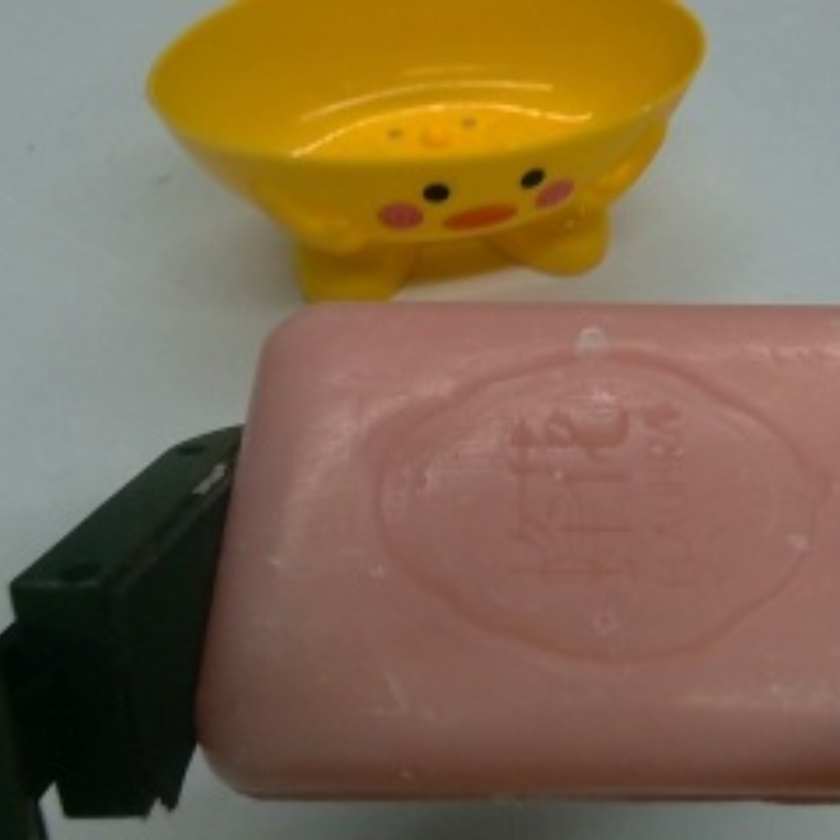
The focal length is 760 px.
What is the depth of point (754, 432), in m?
0.076
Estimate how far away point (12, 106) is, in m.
0.236
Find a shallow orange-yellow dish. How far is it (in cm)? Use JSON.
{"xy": [418, 124], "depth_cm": 20.6}
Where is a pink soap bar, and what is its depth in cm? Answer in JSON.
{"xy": [596, 582], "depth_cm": 7.0}
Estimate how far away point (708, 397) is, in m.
0.078
